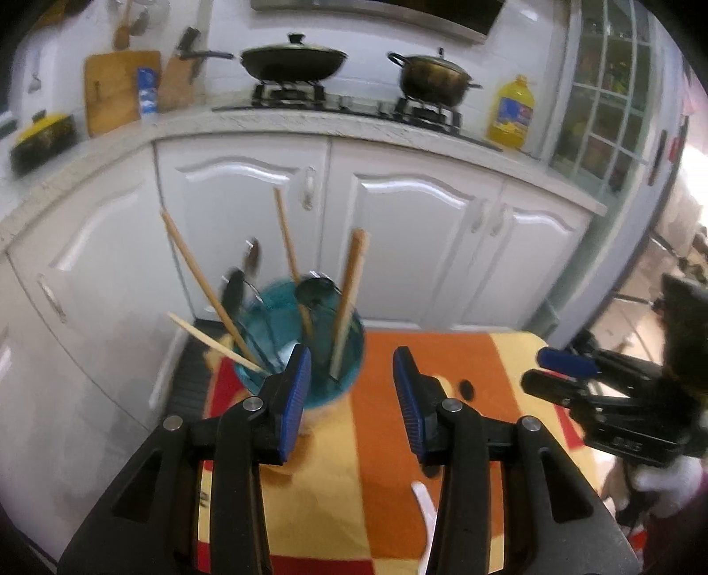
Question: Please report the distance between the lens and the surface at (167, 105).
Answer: About 631 millimetres

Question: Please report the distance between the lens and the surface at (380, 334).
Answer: About 414 millimetres

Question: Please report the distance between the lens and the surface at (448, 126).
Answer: About 715 millimetres

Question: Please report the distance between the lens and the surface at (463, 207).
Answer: About 643 millimetres

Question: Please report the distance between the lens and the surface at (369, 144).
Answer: About 536 millimetres

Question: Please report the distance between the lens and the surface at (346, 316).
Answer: About 250 millimetres

